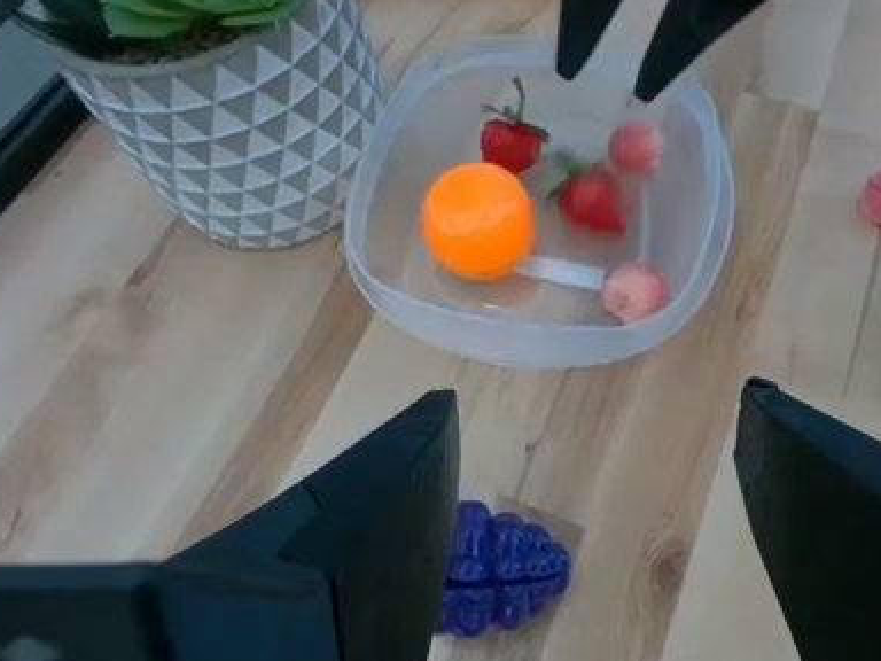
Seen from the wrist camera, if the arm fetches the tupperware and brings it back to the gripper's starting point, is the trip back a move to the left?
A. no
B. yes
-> B.
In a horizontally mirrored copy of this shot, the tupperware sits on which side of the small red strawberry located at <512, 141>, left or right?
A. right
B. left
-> B.
